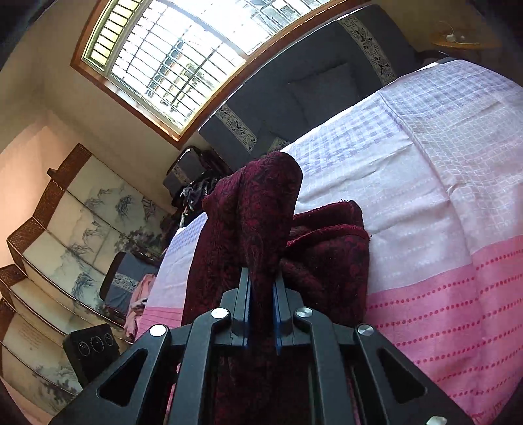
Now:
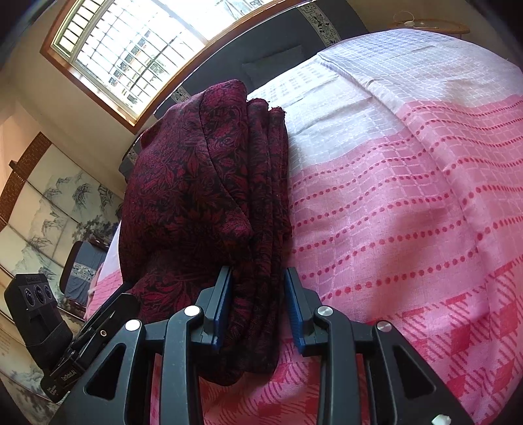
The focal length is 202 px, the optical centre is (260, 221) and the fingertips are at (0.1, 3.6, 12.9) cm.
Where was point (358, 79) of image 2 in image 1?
[439, 173]
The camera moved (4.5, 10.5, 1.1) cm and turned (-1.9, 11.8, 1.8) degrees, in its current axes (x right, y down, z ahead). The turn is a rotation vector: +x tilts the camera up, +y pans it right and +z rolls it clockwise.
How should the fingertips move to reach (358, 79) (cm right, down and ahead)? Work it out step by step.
Same point in image 1: (439, 173)
Lens distortion: too large to triangulate
Depth by eye ≈ 17.4 cm
Right of the camera ≈ 11.6 cm
Down from the camera ≈ -16.9 cm
Offset = (right, down, depth) − fingertips = (11.6, -16.9, 17.4) − (0.1, 3.6, 12.9) = (11.5, -20.5, 4.5) cm
Is that point where the fingertips would close? no
